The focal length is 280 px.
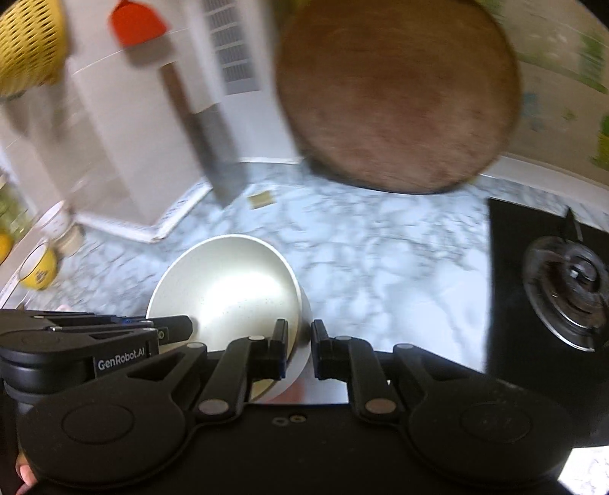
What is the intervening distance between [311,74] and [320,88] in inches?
1.07

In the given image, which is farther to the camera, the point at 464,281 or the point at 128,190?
the point at 128,190

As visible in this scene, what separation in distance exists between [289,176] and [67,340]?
0.48 metres

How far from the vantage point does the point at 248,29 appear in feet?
1.09

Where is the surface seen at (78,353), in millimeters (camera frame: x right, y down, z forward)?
(-90, 38, 85)

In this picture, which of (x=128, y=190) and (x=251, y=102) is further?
(x=251, y=102)

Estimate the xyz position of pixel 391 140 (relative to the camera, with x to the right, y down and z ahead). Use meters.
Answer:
(0.144, -0.184, 0.396)

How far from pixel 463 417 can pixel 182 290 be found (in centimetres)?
18.1

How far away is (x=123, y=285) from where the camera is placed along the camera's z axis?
44.8cm

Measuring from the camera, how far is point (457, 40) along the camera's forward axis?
234mm

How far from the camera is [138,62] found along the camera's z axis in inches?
11.68

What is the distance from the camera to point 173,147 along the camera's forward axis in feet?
1.37

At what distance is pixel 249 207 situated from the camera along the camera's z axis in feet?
1.71

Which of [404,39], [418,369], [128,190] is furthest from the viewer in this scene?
[128,190]

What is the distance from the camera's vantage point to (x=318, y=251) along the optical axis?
1.352 feet

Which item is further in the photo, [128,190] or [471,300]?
[128,190]

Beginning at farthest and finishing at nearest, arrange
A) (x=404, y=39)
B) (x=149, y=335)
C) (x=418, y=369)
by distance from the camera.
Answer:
(x=404, y=39) → (x=149, y=335) → (x=418, y=369)

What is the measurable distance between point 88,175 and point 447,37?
0.60m

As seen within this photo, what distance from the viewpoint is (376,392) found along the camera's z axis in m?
0.06

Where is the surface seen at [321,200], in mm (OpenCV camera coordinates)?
(41, -104, 495)

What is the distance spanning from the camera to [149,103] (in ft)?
1.14

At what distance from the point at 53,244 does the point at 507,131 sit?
973mm

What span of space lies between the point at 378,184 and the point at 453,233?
15.8cm
